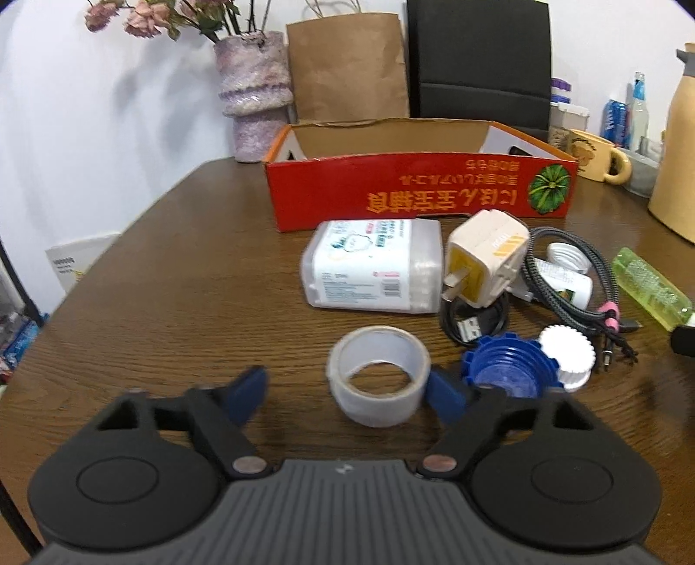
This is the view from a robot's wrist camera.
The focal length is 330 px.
please estimate depth for the white wipes box seen at (376,265)
Use centimetres. Round it. Reply in plain English.
Depth: 18 cm.
Is the cream plug adapter seen at (487,259) farther from the camera than the spot at pixel (85,338)?
No
Give me the range from the camera to the blue cap seen at (506,372). Use centimetres. Round it. Reply in plain English.
Somewhere near 15 cm.
Determine whether the white cap seen at (567,357) is positioned farther from the camera than the spot at pixel (454,115).
No
Is the white tape roll seen at (379,377) nearer to the camera than the spot at pixel (432,126), or the other way round? Reply in plain English.
the white tape roll seen at (379,377)
Say the depth of the spot at pixel (219,102). Use centimetres. Round it. Reply in plain English.
Its depth is about 56 cm.
Is the spot at pixel (570,418) nearer to the camera than the spot at pixel (127,376), or the other way round? Reply in plain English.
Going with the spot at pixel (570,418).
